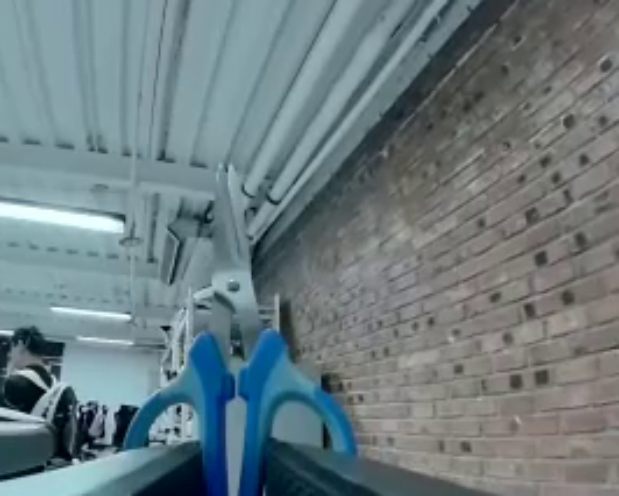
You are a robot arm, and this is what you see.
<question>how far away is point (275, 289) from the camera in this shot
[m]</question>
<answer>2.630 metres.</answer>
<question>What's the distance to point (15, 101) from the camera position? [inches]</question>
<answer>63.3 inches.</answer>
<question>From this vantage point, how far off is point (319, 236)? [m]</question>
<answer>2.099 metres.</answer>
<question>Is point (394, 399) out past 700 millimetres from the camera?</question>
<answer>Yes.</answer>
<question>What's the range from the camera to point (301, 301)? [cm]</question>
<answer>219.5 centimetres.</answer>
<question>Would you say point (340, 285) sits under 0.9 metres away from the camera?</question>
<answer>No.</answer>
